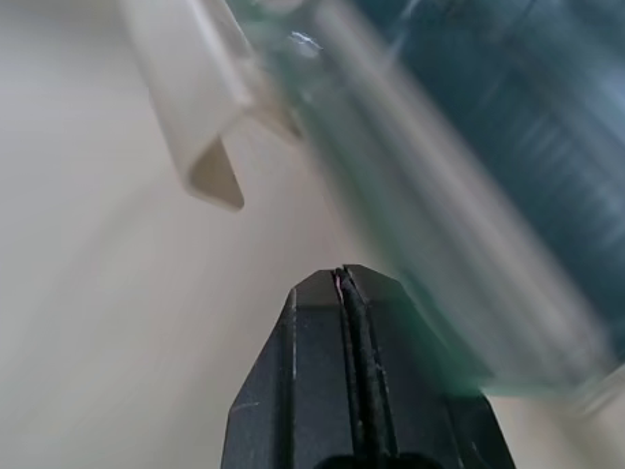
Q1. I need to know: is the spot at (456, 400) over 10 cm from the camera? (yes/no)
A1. no

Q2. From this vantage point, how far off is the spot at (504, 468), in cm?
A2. The distance from the camera to the spot at (504, 468) is 6.1 cm.

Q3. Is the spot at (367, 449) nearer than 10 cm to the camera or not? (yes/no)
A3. yes

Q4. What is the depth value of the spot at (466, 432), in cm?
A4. The camera is separated from the spot at (466, 432) by 6.2 cm.

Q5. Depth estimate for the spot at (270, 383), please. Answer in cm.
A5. From where the picture was taken, the spot at (270, 383) is about 6.9 cm away.

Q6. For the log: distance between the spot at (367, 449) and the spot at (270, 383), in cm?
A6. The direct distance between the spot at (367, 449) and the spot at (270, 383) works out to 1.5 cm.

